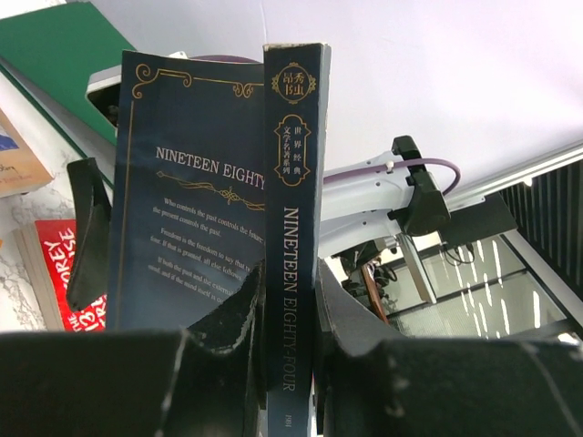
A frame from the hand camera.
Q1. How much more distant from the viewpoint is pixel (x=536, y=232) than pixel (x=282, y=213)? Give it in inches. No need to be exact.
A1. 173 in

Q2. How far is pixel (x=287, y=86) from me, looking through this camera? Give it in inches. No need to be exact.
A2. 4 in

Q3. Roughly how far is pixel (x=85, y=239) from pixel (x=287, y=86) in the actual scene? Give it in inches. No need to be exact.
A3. 9 in

